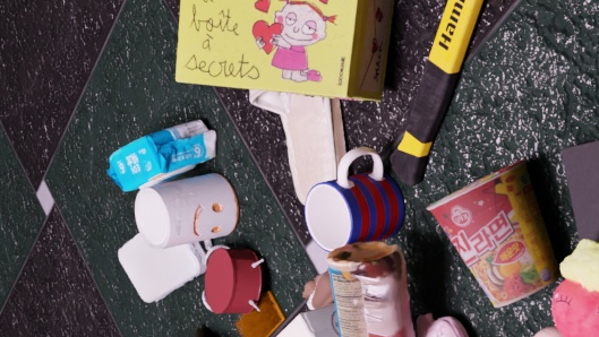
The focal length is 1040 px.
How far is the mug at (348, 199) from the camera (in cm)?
108.7
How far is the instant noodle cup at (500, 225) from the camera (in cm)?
94.6
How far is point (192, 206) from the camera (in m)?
1.274
